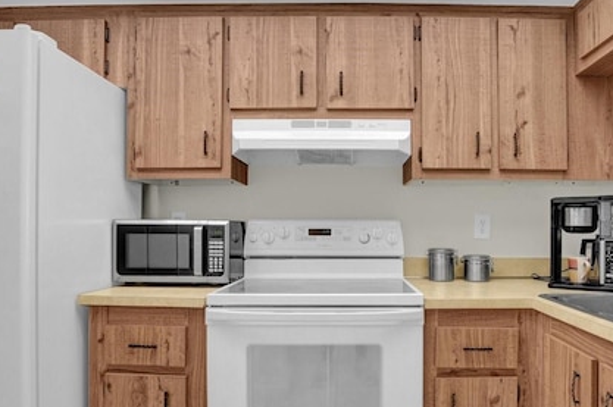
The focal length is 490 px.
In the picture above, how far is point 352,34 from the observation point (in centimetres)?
226

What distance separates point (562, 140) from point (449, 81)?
583 mm

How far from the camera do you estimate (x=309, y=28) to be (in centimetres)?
228

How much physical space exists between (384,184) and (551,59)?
97 cm

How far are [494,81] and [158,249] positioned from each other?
66.0 inches

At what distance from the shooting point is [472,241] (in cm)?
245

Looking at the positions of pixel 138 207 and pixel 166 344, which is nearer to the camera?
pixel 166 344

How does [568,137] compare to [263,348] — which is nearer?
[263,348]

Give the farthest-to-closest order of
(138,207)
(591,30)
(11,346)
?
(138,207)
(591,30)
(11,346)

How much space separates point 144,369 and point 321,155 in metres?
1.17

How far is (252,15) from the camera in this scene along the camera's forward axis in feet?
7.61

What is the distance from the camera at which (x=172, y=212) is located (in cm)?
263

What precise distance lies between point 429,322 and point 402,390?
0.27m

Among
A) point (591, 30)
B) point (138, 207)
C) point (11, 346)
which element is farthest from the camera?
point (138, 207)

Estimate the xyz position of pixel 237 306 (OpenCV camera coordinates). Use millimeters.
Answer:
(-249, 381, 1820)

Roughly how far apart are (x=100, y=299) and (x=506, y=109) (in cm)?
188

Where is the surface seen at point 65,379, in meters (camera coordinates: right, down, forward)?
(-0.86, 0.64, 1.83)

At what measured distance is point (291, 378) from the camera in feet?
5.84

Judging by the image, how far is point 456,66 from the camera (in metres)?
2.21

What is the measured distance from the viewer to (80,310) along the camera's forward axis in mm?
1952

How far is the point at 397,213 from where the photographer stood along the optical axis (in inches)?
98.3

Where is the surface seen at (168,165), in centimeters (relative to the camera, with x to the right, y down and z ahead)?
(-62, -17, 233)

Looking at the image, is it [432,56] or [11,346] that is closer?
[11,346]
